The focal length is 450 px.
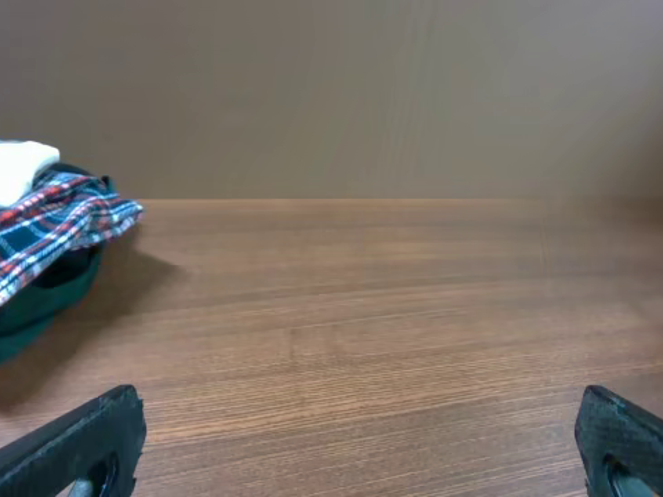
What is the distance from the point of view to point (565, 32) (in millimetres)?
584

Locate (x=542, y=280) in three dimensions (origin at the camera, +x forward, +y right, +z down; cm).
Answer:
(49.2, 23.9, 3.7)

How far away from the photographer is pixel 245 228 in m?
0.544

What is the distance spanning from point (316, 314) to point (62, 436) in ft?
1.107

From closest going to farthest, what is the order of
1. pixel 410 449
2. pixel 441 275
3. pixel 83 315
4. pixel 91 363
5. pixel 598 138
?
pixel 410 449 < pixel 91 363 < pixel 83 315 < pixel 441 275 < pixel 598 138

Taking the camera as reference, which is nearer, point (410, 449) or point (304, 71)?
point (410, 449)

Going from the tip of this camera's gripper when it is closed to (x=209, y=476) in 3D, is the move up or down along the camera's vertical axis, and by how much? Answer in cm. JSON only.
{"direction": "down", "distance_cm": 10.0}

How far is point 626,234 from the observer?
0.626 metres

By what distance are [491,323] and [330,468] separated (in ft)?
0.708

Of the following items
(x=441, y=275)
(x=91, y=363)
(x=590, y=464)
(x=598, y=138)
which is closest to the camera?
(x=590, y=464)

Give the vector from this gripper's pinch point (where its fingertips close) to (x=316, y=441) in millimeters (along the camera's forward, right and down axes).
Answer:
(197, -15, 91)

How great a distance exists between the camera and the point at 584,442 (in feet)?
0.291

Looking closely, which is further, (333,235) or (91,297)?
(333,235)

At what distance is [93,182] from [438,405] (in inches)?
13.72

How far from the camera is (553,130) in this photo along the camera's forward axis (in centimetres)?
66.1

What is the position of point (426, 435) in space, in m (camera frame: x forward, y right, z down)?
(0.300, 0.065, 0.128)

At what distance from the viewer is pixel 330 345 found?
14.67 inches

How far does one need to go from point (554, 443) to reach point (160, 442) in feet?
0.859

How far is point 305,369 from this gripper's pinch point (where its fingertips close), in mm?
262

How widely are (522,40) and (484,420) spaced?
503mm

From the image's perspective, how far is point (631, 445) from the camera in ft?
0.237

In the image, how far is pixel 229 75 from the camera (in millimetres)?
537

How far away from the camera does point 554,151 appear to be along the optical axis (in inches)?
26.82

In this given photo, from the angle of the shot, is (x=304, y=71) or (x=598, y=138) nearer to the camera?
(x=304, y=71)

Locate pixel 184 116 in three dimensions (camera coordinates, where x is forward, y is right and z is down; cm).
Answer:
(55.2, -17.6, -15.9)

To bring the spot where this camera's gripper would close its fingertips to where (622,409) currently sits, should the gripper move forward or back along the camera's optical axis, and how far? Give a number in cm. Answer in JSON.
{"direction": "back", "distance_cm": 1.8}

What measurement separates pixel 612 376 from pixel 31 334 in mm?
468
